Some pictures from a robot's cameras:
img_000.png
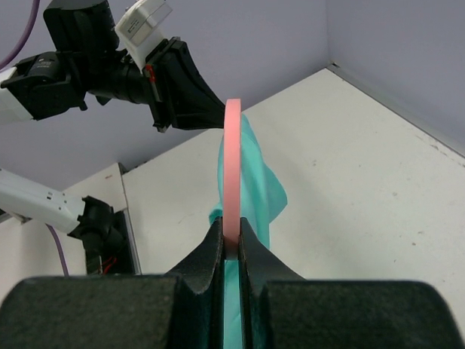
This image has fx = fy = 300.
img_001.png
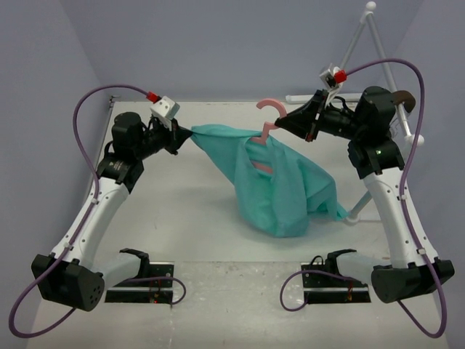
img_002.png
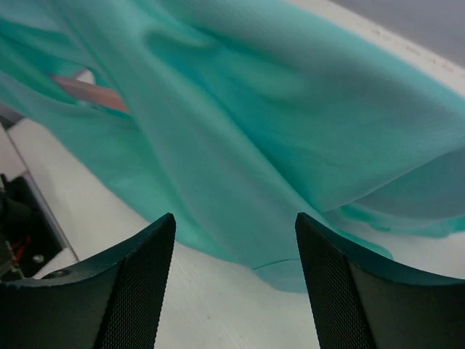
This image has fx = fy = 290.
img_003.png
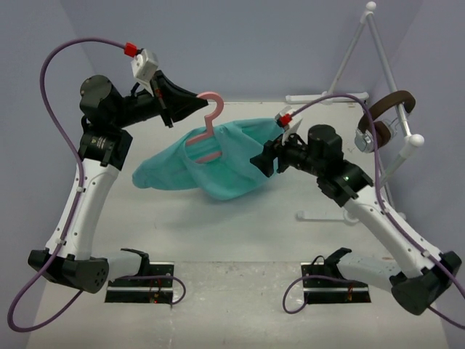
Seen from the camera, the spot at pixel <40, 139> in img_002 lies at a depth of 597 millimeters.
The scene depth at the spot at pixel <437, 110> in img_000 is 643 millimeters.
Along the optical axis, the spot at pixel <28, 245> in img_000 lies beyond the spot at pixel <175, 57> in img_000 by 454 millimeters.
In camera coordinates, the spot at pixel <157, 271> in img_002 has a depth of 115 millimeters.
